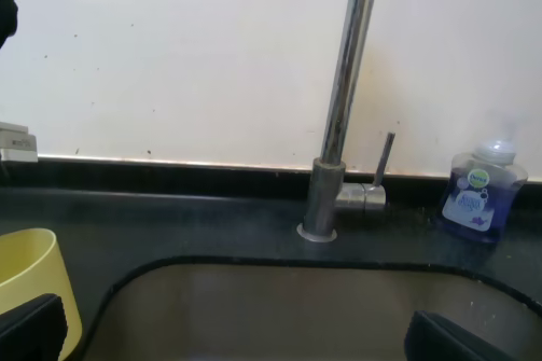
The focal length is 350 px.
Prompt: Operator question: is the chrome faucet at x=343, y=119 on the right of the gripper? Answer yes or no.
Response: Yes

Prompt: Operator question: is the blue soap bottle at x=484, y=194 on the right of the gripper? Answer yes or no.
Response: Yes

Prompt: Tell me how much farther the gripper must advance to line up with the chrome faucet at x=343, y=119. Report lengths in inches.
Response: Roughly 11.8 in

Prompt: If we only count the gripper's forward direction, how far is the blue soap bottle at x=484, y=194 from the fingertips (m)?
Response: Roughly 0.314 m

